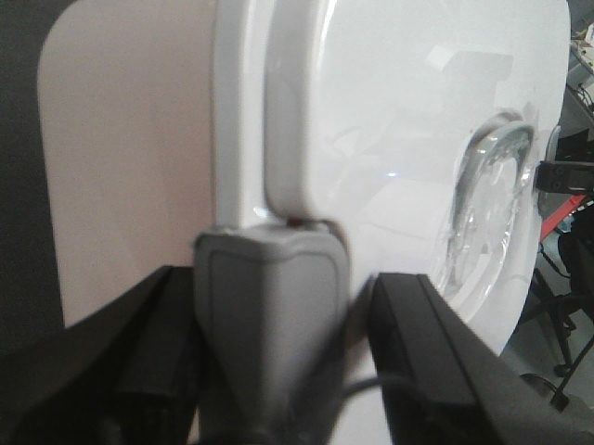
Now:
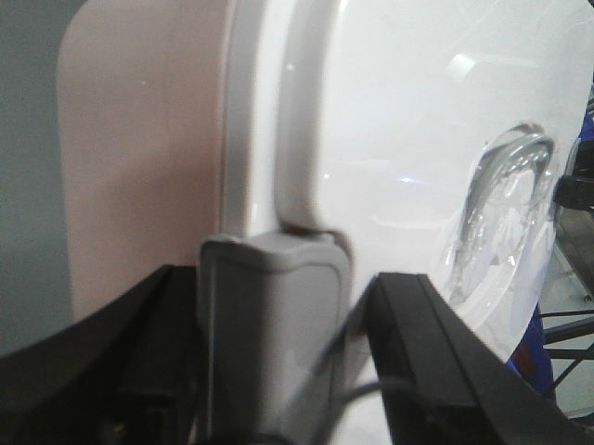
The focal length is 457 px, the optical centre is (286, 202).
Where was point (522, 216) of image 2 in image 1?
[507, 204]
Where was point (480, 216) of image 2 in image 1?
[469, 205]
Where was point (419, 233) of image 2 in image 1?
[411, 219]
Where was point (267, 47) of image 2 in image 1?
[252, 34]
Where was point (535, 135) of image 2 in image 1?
[515, 123]
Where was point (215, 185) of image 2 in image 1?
[207, 177]
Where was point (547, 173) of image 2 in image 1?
[528, 161]
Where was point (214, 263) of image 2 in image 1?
[211, 254]
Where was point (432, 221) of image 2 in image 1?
[423, 207]
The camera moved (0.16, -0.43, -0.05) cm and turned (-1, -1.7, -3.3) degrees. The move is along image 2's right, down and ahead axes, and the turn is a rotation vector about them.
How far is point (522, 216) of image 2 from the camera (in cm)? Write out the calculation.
Same point in image 1: (507, 204)
Lens distortion: small
Corrected for the turn = (507, 204) rotated by (1, 1.7, 3.3) degrees = (524, 209)
Shift in y = 209 - 216 = -7 px, too small to triangulate
Depth ≈ 21.3 cm
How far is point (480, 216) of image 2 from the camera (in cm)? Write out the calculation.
Same point in image 1: (469, 205)
Lens distortion: small
Corrected for the turn = (469, 205) rotated by (1, 1.7, 3.3) degrees = (485, 208)
Shift in y = 208 - 216 = -8 px, too small to triangulate
Depth ≈ 17.3 cm
